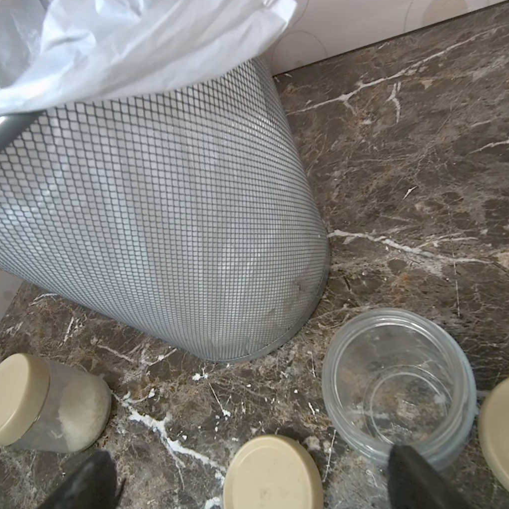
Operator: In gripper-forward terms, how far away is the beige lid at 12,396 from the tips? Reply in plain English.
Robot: 179 millimetres forward.
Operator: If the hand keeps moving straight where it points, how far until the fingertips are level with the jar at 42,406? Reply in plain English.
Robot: 178 millimetres ahead.
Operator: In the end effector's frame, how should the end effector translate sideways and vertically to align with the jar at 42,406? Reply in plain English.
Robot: The in-plane displacement from the gripper axis to the jar at 42,406 amounts to 210 millimetres left and 168 millimetres down.
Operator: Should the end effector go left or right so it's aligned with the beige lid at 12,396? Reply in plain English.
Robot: Should be left.
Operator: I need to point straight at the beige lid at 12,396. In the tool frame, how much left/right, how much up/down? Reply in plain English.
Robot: It's 237 millimetres left and 157 millimetres down in the gripper's frame.
